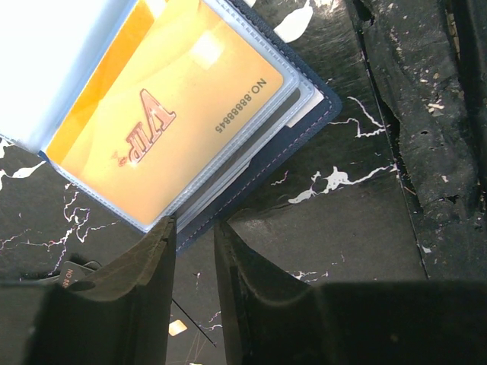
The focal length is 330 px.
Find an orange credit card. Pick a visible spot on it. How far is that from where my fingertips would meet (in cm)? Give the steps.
Where the fingertips would meet: pixel (193, 224), depth ≈ 14.9 cm
Orange credit card: pixel (183, 83), depth ≈ 11.6 cm
Ahead = object depth − fingertip depth = 11.6 − 14.9 = -3.3 cm
Right of the fingertips ≈ -0.3 cm
Down from the fingertips ≈ -5.4 cm
Straight-line distance = √(ahead² + right² + down²) = √((-3.3)² + (-0.3)² + (-5.4)²) = 6.3 cm
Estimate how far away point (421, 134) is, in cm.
13.5
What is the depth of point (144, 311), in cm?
6.9
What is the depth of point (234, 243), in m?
0.109
